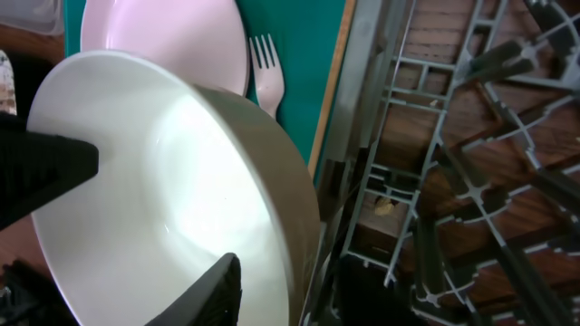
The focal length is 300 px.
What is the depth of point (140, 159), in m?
0.143
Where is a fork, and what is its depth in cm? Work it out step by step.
Pixel: (268, 77)
Opposite edges: (255, 78), (282, 74)
Size in the image = √((282 - 255)² + (78 - 74)²) = 27 px
Physical size ≈ 2.2 cm
Distance = focal length · physical size / size in the image = 300 · 2.2 / 27 = 24.4 cm
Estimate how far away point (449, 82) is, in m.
0.178
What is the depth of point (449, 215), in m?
0.194
